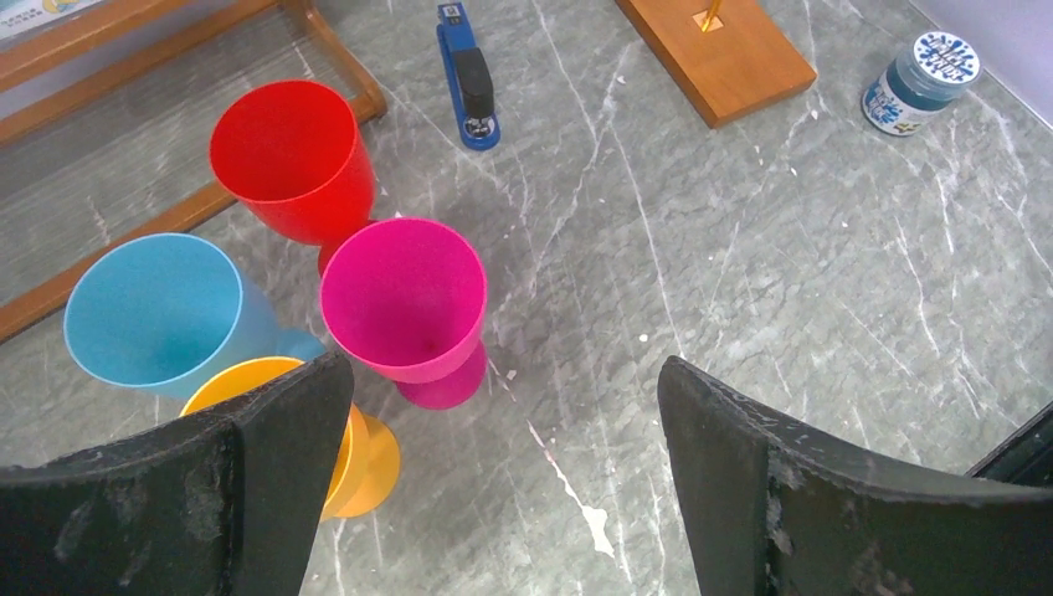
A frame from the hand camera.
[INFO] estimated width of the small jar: 6.2 centimetres
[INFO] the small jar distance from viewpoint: 46.3 centimetres
